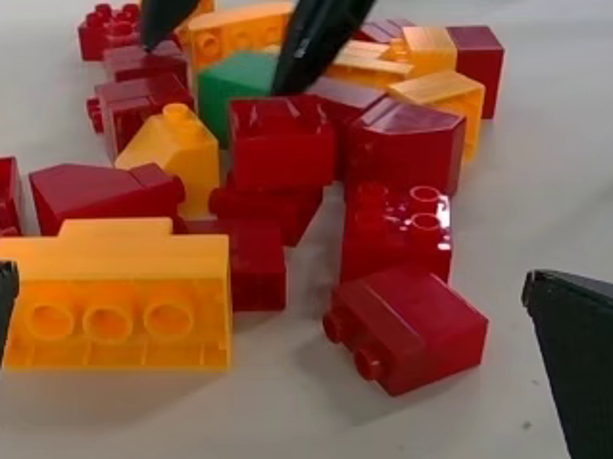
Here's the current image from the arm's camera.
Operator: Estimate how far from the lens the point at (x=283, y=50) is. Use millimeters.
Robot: About 259 millimeters.
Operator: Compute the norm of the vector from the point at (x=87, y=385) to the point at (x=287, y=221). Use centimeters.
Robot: About 7.7 centimeters.
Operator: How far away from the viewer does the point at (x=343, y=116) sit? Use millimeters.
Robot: About 242 millimeters.
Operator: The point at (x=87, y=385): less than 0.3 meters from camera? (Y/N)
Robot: Y.
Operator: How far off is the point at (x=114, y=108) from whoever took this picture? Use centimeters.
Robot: About 24.1 centimeters.
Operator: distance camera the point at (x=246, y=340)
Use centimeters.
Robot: About 18.8 centimeters.
